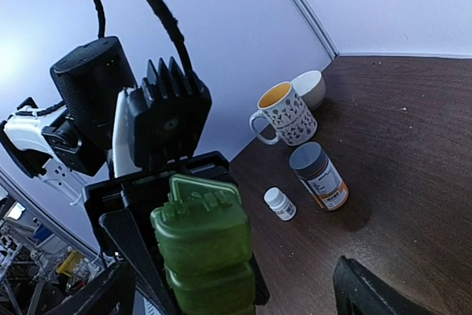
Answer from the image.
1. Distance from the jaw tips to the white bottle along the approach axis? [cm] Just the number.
27.9
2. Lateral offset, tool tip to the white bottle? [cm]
right: 7.1
